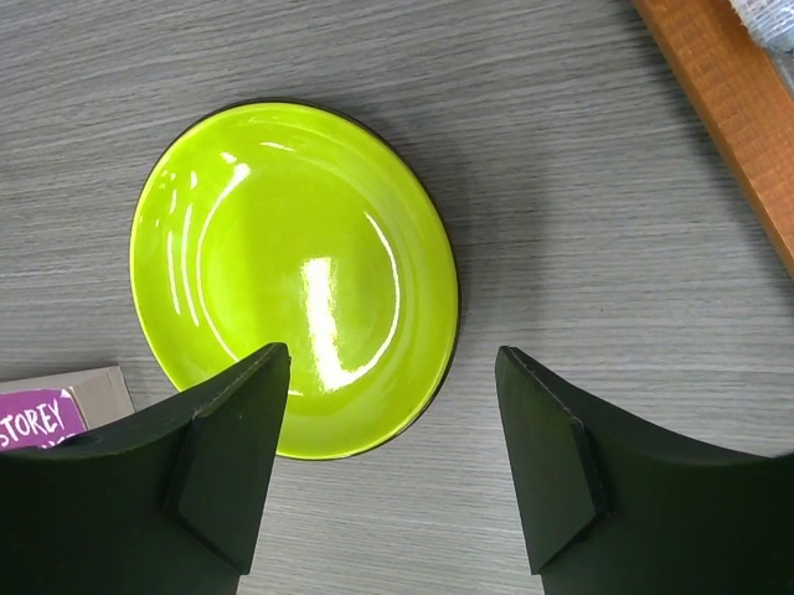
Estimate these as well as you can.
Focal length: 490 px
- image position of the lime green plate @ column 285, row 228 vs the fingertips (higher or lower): higher
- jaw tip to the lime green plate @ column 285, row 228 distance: 3.6 inches
